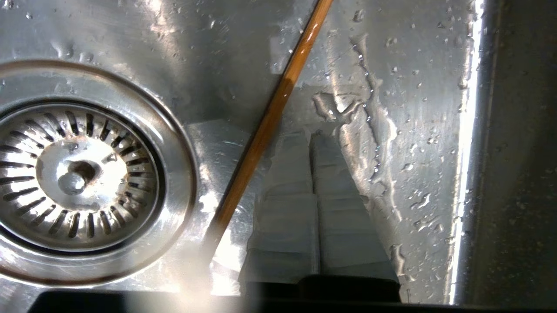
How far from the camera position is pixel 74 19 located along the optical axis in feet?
0.431

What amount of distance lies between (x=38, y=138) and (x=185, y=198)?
0.261ft

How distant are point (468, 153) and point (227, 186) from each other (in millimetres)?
163

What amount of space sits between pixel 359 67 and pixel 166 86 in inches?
4.35

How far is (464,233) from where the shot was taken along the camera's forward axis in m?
0.206

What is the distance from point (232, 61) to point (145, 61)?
4.4cm

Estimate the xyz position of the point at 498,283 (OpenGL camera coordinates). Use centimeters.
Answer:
(15.7, -9.3, -19.4)

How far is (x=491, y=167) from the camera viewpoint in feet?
0.599

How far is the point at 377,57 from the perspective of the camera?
0.544 feet

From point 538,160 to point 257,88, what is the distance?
169mm

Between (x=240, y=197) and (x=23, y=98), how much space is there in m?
0.120

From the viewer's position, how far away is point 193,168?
0.161 m

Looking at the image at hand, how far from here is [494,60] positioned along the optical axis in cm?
16.8

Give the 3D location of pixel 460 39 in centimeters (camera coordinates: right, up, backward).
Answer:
(11.3, 7.1, -17.1)

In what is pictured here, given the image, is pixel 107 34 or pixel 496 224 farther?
pixel 496 224

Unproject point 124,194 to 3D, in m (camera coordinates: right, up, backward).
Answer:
(-0.087, -0.023, -0.157)

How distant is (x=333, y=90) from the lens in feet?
0.545

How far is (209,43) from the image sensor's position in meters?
0.146

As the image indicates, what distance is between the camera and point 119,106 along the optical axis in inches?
5.72
